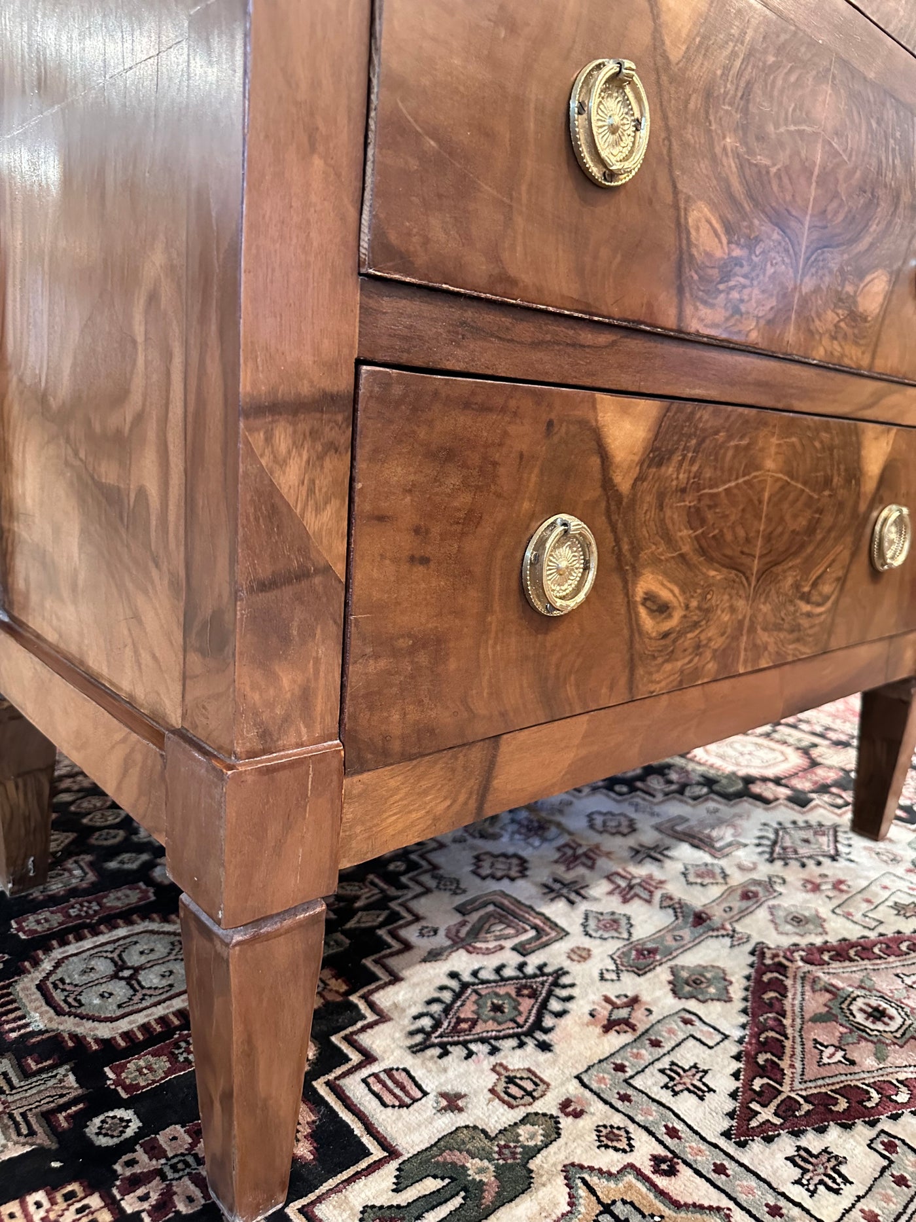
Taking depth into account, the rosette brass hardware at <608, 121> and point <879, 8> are 0.280 metres apart.
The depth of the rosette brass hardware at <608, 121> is 0.552 metres.
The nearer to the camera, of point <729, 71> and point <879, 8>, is point <729, 71>.
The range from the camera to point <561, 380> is 0.574 metres.
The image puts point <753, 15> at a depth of 0.622 metres.
